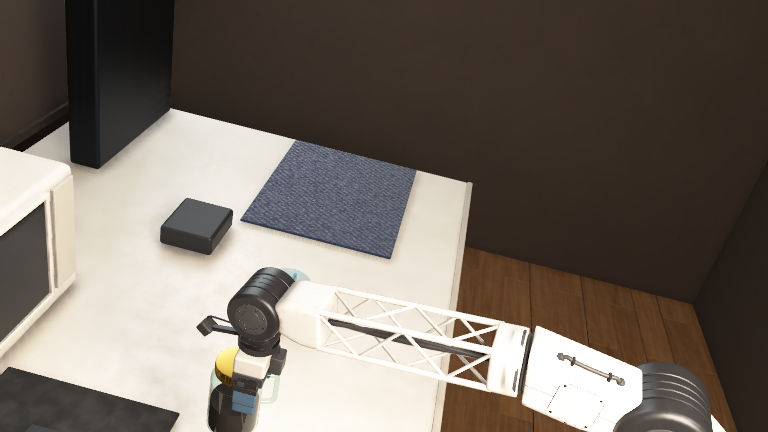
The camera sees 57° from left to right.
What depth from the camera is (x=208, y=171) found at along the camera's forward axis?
2.377m

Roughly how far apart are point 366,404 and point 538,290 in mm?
2236

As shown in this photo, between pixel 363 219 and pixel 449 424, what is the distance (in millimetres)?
993

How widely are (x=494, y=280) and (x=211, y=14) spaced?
195.5cm

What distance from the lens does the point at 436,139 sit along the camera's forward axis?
3648 mm

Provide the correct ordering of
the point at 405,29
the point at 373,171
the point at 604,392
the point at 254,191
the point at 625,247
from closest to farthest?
1. the point at 604,392
2. the point at 254,191
3. the point at 373,171
4. the point at 405,29
5. the point at 625,247

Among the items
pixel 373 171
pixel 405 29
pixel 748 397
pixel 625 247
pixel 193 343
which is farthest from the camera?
pixel 625 247

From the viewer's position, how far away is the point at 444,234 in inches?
91.49

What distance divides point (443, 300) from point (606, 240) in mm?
2020

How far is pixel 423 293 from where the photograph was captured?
79.74 inches

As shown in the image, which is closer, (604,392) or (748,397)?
(604,392)

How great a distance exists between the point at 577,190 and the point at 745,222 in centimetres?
80.9

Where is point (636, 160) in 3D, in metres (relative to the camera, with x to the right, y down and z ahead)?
(1.247, -0.274, 3.526)

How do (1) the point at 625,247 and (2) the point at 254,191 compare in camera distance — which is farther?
(1) the point at 625,247

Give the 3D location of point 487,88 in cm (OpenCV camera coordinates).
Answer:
(50.4, -62.1, 347.5)

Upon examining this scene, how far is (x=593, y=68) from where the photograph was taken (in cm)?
334.5

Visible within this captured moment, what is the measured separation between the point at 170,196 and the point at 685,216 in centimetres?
261.2

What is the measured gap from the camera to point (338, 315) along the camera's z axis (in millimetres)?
1072

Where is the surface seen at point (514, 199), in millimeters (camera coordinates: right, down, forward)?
(683, -86, 3738)

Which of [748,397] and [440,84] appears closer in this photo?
[748,397]

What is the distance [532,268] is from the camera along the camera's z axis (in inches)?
152.10

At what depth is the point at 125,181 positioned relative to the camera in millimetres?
2226

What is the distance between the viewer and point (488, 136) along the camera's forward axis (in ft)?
11.790
